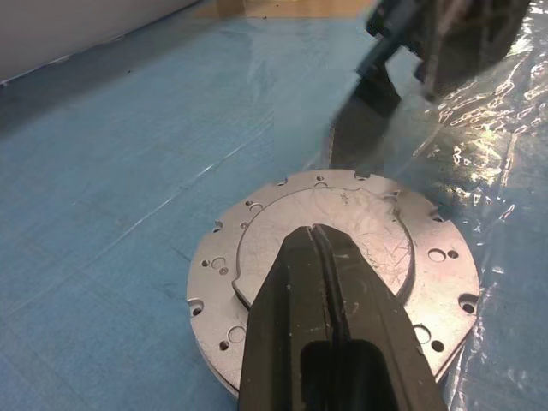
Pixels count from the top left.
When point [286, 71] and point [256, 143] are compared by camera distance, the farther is point [286, 71].
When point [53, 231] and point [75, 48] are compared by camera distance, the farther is point [75, 48].
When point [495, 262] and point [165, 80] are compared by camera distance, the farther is point [165, 80].
